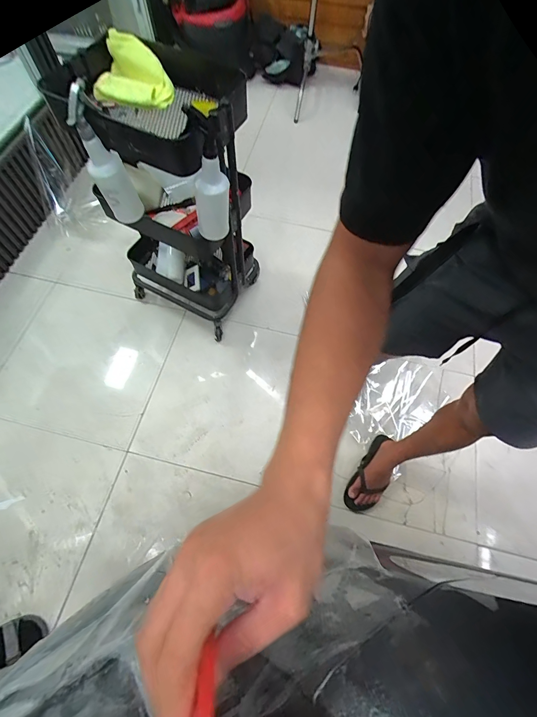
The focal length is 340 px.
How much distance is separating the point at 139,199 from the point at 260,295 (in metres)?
0.69

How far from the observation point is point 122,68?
0.79 meters

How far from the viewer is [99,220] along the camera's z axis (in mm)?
1609

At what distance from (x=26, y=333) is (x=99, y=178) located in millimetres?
861

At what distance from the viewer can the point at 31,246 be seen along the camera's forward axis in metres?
1.53

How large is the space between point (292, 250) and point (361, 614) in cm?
152.9

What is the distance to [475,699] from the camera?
20.5 cm

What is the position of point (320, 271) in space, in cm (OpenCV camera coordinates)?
(5.5, -9.1, 35.3)

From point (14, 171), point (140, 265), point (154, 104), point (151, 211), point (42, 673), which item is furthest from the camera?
point (14, 171)

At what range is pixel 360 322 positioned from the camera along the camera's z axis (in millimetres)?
319

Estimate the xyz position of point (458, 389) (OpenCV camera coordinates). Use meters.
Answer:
(0.713, 0.116, 1.259)

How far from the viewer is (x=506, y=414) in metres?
0.68

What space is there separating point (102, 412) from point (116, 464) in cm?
20.7

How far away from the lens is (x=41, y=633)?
0.94 m

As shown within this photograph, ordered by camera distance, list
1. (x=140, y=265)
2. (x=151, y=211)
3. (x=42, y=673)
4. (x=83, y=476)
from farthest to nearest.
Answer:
(x=140, y=265) > (x=83, y=476) > (x=151, y=211) > (x=42, y=673)

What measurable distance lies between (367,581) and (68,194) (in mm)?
1822

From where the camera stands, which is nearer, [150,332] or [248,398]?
[248,398]

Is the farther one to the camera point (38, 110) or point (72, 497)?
point (38, 110)

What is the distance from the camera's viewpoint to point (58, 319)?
143.5cm

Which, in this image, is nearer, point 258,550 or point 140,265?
point 258,550

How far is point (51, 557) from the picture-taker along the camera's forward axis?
1035 mm

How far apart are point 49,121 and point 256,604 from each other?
6.443ft

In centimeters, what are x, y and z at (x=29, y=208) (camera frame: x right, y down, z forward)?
(-112.5, -70.7, 158.3)
